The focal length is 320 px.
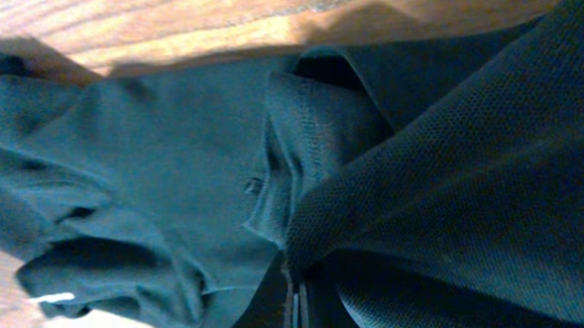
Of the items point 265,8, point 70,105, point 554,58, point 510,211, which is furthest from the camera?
point 70,105

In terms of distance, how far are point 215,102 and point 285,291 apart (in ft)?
0.386

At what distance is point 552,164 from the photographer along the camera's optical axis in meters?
0.109

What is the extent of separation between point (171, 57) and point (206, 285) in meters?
0.139

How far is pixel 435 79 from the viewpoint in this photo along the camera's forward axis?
12.4cm

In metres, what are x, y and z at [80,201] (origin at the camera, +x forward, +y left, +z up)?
(0.227, 0.148, -0.026)

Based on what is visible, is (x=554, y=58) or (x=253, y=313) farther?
(x=554, y=58)

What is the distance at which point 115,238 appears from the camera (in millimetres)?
226

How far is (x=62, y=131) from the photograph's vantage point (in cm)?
20.1

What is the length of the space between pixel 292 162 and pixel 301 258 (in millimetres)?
59

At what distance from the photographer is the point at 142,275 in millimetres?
216

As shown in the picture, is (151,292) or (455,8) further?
(151,292)

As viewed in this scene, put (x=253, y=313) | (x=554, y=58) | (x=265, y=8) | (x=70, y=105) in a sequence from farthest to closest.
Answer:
1. (x=70, y=105)
2. (x=265, y=8)
3. (x=554, y=58)
4. (x=253, y=313)

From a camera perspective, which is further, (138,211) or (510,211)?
(138,211)

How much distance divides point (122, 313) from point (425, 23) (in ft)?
0.935

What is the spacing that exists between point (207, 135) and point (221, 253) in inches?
2.66

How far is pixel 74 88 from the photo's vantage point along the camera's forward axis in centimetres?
21.7

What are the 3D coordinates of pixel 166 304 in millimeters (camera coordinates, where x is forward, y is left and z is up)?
(218, 85, -95)

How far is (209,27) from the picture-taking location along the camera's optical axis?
6.87 inches

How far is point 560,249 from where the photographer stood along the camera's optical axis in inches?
4.36

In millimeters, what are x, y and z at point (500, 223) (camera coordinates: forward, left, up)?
(113, -74, -21)

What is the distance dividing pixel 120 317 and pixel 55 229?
95mm

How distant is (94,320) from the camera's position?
0.991 feet
